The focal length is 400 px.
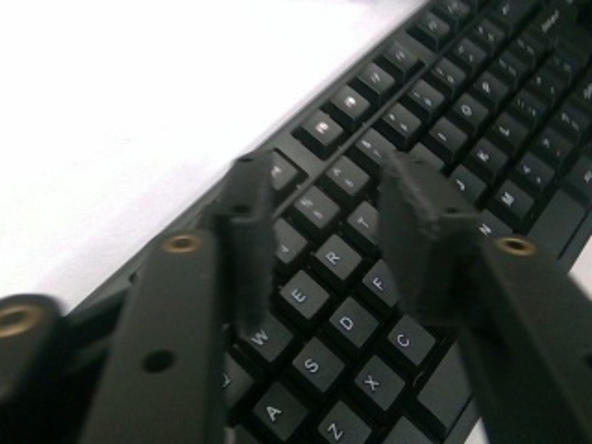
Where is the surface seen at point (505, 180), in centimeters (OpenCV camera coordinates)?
(8.9, -1.8, 16.9)

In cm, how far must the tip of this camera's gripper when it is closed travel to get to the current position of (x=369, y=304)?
5.5

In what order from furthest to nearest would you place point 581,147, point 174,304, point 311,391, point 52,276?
point 581,147, point 52,276, point 311,391, point 174,304

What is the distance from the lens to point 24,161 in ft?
0.568

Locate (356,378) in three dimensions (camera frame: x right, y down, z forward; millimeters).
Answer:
(20, 52, 133)

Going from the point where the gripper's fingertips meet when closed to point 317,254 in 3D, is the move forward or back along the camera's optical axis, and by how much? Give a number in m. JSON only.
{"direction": "forward", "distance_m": 0.039}

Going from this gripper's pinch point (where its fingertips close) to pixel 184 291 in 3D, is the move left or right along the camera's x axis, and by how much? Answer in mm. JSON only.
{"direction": "left", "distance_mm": 24}

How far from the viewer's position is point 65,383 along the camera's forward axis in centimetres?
6.2

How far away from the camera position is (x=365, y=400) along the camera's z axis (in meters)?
0.132

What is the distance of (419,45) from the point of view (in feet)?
0.635

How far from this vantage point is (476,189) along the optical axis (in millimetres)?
163

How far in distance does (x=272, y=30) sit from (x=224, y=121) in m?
0.065

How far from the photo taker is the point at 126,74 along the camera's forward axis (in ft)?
0.642

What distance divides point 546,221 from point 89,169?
194 millimetres

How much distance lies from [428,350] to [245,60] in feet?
0.530

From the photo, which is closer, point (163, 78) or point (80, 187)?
point (80, 187)

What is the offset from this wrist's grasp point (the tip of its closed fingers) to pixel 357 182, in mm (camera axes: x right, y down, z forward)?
(19, -11, 51)

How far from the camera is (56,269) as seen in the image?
157mm

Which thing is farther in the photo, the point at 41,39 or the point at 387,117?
the point at 41,39

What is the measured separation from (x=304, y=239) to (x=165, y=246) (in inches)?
2.95

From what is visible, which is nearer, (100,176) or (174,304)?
(174,304)

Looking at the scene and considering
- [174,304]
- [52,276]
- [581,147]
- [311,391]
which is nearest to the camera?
[174,304]

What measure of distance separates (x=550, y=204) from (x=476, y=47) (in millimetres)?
84

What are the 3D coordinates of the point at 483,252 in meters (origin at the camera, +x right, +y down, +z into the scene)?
(0.036, 0.006, 0.077)

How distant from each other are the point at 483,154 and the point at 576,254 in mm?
56

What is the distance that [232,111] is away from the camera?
193 mm

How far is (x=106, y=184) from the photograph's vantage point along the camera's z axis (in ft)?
0.566
